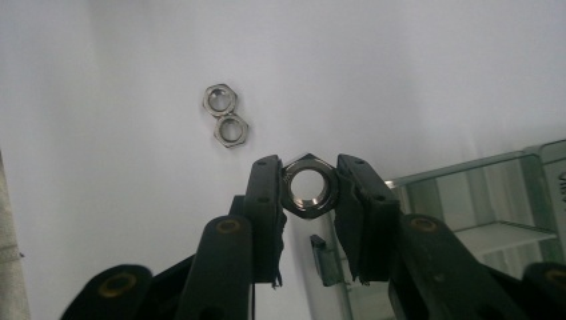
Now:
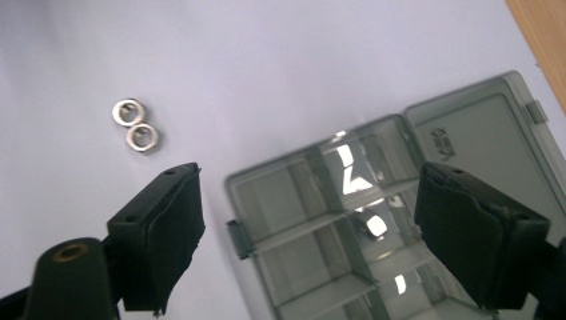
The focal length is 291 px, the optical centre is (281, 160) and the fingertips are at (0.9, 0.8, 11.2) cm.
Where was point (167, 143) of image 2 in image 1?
[253, 138]
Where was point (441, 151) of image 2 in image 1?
[564, 199]
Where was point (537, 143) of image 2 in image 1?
out of view
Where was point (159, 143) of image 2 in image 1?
[246, 139]
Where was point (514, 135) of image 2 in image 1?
out of view
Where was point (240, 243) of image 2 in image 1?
[329, 269]
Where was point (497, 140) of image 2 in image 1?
out of view
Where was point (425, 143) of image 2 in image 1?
[553, 190]
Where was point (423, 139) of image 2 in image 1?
[552, 185]
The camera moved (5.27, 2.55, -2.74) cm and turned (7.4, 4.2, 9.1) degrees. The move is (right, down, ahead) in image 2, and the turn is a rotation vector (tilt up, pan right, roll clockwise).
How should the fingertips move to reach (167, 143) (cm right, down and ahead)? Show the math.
Match in image 1: (253, 138)
Lens distortion: small
Without the rotation = (253, 138) rotated by (-7.4, -4.2, -9.1) degrees = (231, 182)
Disparity in x = 231 - 167 = 64 px
Pixels from centre = 231 - 281 = -50 px
Depth = (focal length · move right - pixels from centre · move ahead) / disparity = (291 · 5.27 - (-50) · (-2.74)) / 64 = (1533.57 - 137) / 64 = 1396.57 / 64 = 21.8 cm
Right of the camera = (x - centre x) · depth / focal length = (167 - 281) · 21.8 / 291 = -8.5 cm
Down from the camera = (y - centre y) · depth / focal length = (143 - 160) · 21.8 / 291 = -1.3 cm
From the fingertips = (right, down, depth) - fingertips = (-8.5, -1.3, 21.8) - (0.9, 0.8, 11.2) = (-9.4, -2.1, 10.6) cm
Between the fingers? no
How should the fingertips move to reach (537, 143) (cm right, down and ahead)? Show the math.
Match in image 1: out of view, so can't triangulate
Estimated depth ≈ 24.0 cm
Right of the camera ≈ 21.3 cm
Down from the camera ≈ -1.5 cm
From the fingertips = (right, down, depth) - fingertips = (21.3, -1.5, 24.0) - (0.9, 0.8, 11.2) = (20.4, -2.3, 12.8) cm
Between the fingers? no
